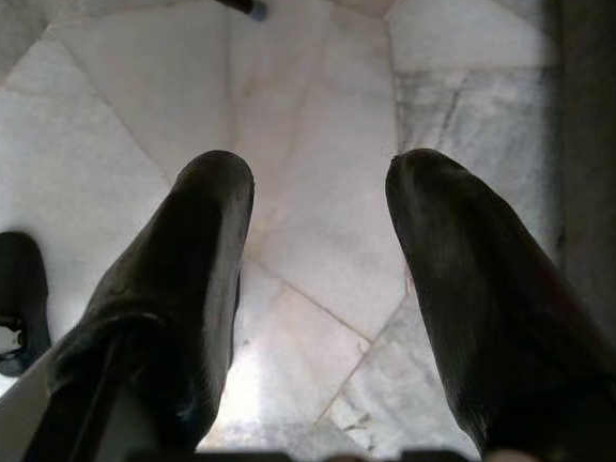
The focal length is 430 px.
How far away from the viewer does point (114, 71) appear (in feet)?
1.96

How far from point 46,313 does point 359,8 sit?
63.3 centimetres

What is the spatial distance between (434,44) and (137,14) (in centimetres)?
43.8

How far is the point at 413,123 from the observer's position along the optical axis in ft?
2.14

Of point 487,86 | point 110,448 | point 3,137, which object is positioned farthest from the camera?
point 487,86

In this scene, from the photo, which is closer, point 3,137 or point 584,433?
point 584,433

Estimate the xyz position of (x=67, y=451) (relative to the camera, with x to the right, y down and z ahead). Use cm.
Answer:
(-3.5, 3.2, 6.4)

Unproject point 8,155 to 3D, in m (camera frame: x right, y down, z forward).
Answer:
(-0.413, -0.104, 0.588)

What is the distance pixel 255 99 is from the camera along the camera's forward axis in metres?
0.62

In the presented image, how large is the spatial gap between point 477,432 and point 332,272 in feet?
1.87

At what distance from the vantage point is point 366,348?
2.195 feet

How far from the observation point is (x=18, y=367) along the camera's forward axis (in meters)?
0.58

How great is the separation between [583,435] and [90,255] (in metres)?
0.64

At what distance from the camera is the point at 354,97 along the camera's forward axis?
2.098 ft

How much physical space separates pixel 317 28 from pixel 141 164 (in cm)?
32.4

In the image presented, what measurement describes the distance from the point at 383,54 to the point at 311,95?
0.419 feet

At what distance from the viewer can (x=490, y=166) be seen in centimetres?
67.3

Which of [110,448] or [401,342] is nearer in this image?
[110,448]

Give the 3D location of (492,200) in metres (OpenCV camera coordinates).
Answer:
(0.032, -0.005, 0.074)

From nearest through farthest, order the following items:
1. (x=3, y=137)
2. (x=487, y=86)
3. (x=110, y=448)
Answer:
1. (x=110, y=448)
2. (x=3, y=137)
3. (x=487, y=86)

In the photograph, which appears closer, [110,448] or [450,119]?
[110,448]

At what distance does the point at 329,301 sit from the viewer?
65.7 centimetres

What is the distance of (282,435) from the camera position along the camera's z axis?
665mm
